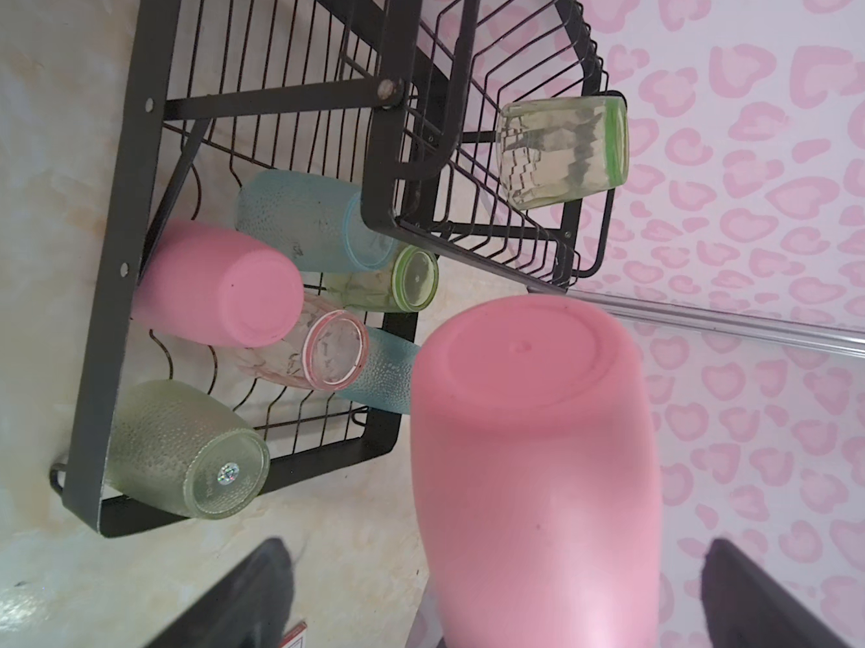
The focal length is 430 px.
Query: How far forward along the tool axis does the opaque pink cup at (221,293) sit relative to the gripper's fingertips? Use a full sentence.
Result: The gripper's remaining advance to be level with the opaque pink cup at (221,293) is 0.167m.
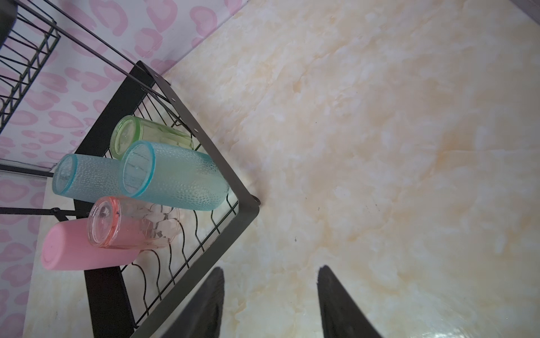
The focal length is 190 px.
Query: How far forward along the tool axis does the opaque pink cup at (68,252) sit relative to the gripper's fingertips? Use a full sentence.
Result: The gripper's remaining advance to be level with the opaque pink cup at (68,252) is 0.117m.
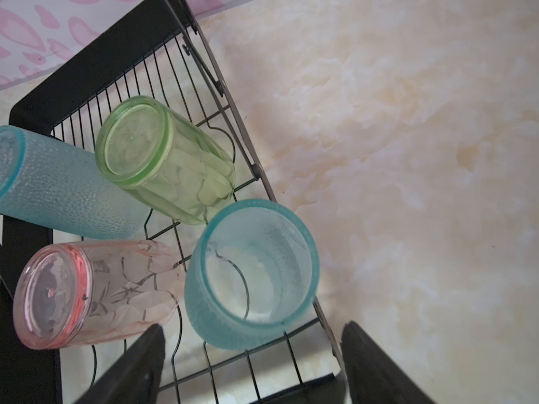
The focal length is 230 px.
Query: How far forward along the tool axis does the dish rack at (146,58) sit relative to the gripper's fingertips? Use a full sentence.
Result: The gripper's remaining advance to be level with the dish rack at (146,58) is 0.320m.
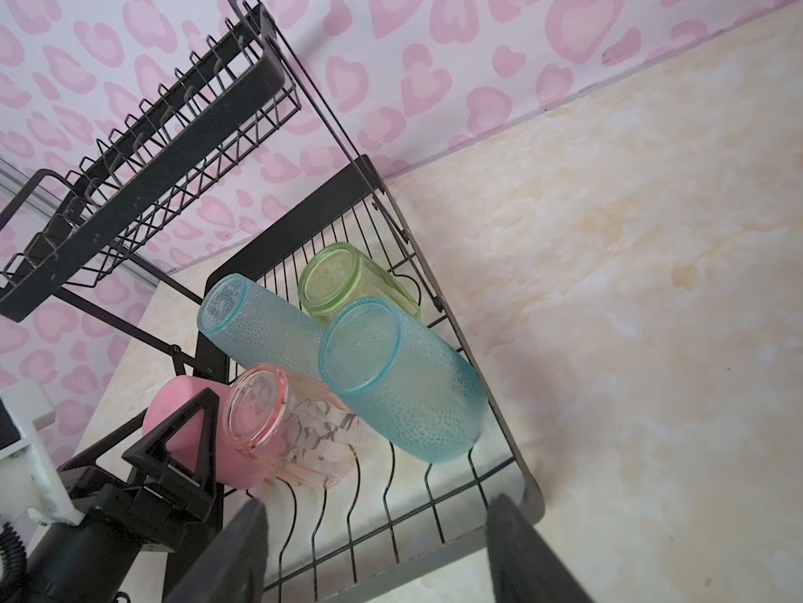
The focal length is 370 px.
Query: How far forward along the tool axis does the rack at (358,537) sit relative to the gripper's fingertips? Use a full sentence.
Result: The gripper's remaining advance to be level with the rack at (358,537) is 0.117m.
